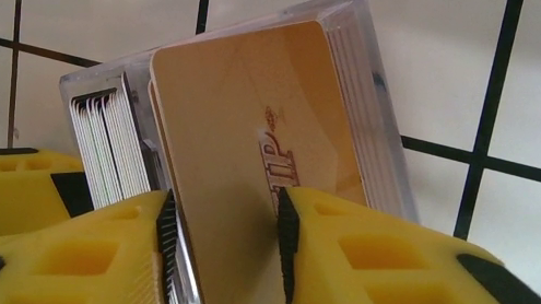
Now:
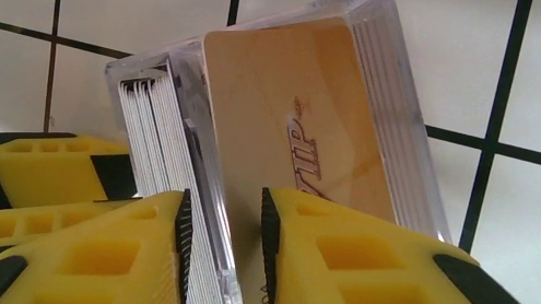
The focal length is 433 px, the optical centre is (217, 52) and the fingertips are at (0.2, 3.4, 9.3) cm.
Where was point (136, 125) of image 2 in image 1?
[89, 145]
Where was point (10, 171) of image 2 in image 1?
out of view
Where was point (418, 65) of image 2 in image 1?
[397, 73]
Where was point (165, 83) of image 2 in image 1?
[120, 100]
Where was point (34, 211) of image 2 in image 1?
out of view
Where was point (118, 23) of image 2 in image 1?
[82, 28]
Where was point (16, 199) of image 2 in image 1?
out of view
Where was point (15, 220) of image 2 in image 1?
out of view
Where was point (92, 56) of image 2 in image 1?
[57, 64]
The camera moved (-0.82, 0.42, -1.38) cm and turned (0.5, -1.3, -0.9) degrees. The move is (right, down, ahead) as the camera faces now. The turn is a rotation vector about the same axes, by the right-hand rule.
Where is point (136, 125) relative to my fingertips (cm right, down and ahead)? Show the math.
Same point in image 1: (89, 145)
Lens distortion: small
With the camera's turn undone = (89, 145) rotated by (-0.5, 1.3, 0.9) degrees = (98, 146)
Shift in x = 98 - 136 = -38 px
Pixels from centre = 98 - 217 = -119 px
Depth = (focal length * move right - pixels from centre * move ahead) / shift = (433 * (-0.82) - (-119) * (-1.38)) / (-38) = (-355.06 - 164.22) / (-38) = -519.28 / (-38) = 13.7 cm
Right of the camera = (x - centre x) * depth / focal length = (136 - 217) * 13.7 / 433 = -2.6 cm
Down from the camera = (y - centre y) * depth / focal length = (125 - 52) * 13.7 / 433 = 2.3 cm
Offset = (right, down, depth) - fingertips = (-2.6, 2.3, 13.7) - (0.2, 3.4, 9.3) = (-2.8, -1.1, 4.4) cm
Between the fingers? no
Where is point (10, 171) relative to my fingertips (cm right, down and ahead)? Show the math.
Same point in image 1: out of view, so can't triangulate
Estimated depth: about 17.3 cm
Right of the camera = (x - centre x) * depth / focal length = (10 - 217) * 17.3 / 433 = -8.3 cm
Down from the camera = (y - centre y) * depth / focal length = (171 - 52) * 17.3 / 433 = 4.8 cm
Offset = (right, down, depth) - fingertips = (-8.3, 4.8, 17.3) - (0.2, 3.4, 9.3) = (-8.5, 1.4, 8.0) cm
Between the fingers? no
